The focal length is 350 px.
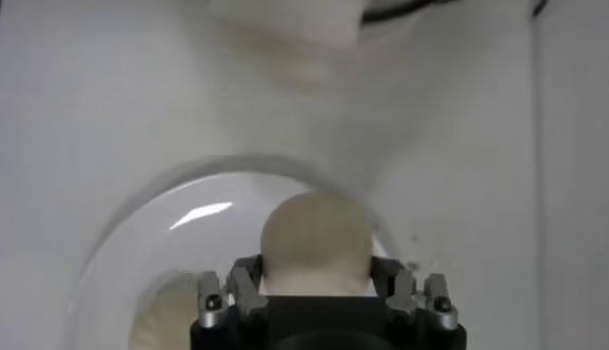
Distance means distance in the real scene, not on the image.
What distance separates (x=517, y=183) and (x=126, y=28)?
1.525ft

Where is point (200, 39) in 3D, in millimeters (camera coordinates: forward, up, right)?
(370, 145, -111)

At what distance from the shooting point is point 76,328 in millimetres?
301

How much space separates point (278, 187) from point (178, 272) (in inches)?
4.95

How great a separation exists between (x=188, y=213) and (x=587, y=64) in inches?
17.30

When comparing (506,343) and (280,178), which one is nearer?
(280,178)

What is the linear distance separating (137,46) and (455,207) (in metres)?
0.384

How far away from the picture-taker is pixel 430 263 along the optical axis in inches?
14.65

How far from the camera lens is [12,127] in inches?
13.06

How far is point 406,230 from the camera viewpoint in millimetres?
373

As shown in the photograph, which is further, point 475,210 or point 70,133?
point 475,210

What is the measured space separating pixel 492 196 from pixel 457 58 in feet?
0.544

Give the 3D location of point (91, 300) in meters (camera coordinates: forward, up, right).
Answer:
(0.305, -0.114, -0.193)

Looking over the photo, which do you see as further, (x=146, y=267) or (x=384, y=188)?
(x=384, y=188)

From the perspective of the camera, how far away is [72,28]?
0.354 metres

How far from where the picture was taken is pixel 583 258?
0.351m

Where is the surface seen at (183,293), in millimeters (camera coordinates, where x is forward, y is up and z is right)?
(318, -111, -113)

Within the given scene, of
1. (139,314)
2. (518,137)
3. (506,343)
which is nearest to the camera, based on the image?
(139,314)

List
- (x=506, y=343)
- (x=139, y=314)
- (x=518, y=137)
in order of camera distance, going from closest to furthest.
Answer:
(x=139, y=314), (x=506, y=343), (x=518, y=137)

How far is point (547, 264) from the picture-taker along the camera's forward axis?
38.9 centimetres

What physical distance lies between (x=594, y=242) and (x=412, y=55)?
26.9 centimetres

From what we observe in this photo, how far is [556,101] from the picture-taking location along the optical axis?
0.401 m

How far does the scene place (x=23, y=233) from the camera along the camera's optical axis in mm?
319
